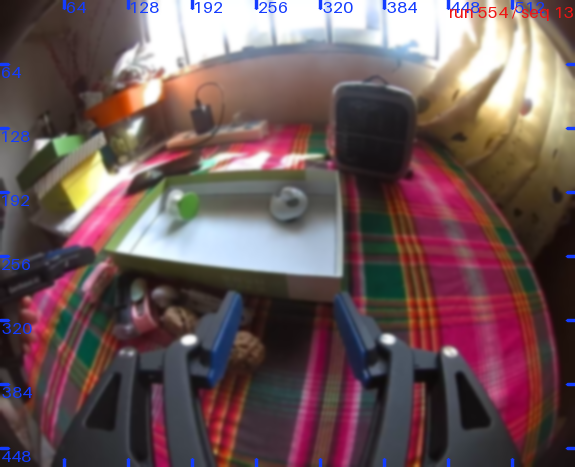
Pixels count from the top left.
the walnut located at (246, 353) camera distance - 12.3 centimetres
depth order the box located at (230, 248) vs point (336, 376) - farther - The box located at (230, 248)
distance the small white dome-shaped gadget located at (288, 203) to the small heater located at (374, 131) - 14.6 centimetres
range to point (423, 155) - 35.4 centimetres
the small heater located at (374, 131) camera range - 23.6 centimetres
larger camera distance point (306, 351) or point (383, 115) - Point (383, 115)
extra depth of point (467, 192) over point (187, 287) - 7.4 centimetres
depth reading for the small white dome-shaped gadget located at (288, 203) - 22.9 centimetres
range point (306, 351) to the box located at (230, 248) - 12.4 centimetres
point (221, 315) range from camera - 9.3 centimetres
